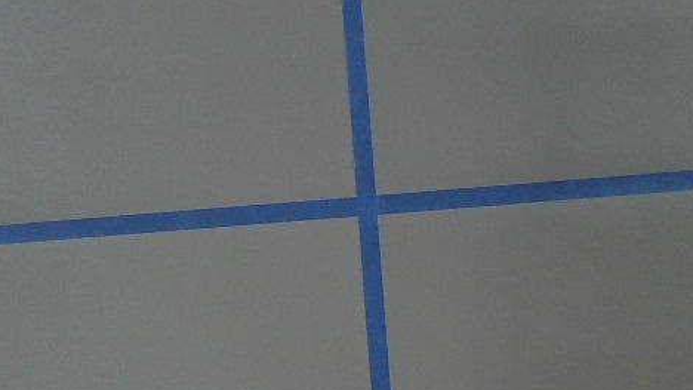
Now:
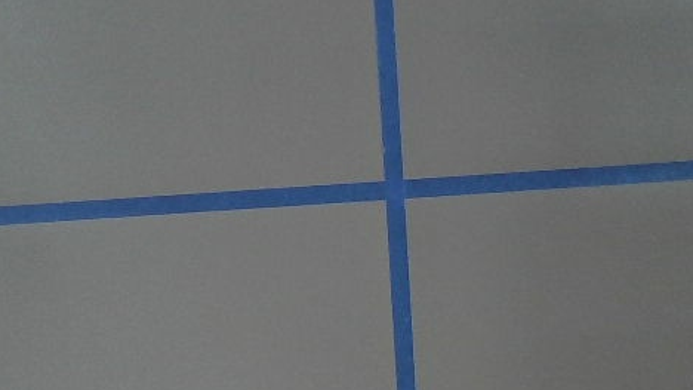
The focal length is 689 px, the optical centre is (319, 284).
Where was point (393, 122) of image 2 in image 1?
[365, 136]
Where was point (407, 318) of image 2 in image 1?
[383, 337]
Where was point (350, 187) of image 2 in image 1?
[321, 203]
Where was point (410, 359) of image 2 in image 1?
[386, 380]
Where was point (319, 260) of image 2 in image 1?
[290, 278]
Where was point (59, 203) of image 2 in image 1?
[24, 224]
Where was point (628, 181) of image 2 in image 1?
[608, 194]
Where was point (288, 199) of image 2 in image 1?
[258, 216]
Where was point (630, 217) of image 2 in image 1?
[611, 230]
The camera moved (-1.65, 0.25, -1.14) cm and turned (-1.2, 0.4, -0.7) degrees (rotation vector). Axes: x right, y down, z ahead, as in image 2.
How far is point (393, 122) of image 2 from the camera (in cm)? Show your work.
Same point in image 1: (365, 136)
Lens distortion: small
With the camera's turn undone = (365, 136) rotated by (1.2, -0.4, 0.7) degrees = (362, 121)
Parallax in x = 362 - 393 = -31 px
Pixels from centre = 362 - 319 = 43 px
Depth = (focal length * move right - pixels from centre * move ahead) / parallax = (689 * (-1.65) - 43 * (-1.14)) / (-31) = (-1136.85 - (-49.02)) / (-31) = -1087.83 / (-31) = 35.1 cm
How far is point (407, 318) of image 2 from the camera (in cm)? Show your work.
Same point in image 1: (383, 337)
Lens distortion: small
With the camera's turn undone = (383, 337) rotated by (1.2, -0.4, 0.7) degrees = (378, 323)
Parallax in x = 378 - 407 = -29 px
Pixels from centre = 378 - 319 = 59 px
Depth = (focal length * move right - pixels from centre * move ahead) / parallax = (689 * (-1.65) - 59 * (-1.14)) / (-29) = (-1136.85 - (-67.26)) / (-29) = -1069.59 / (-29) = 36.9 cm
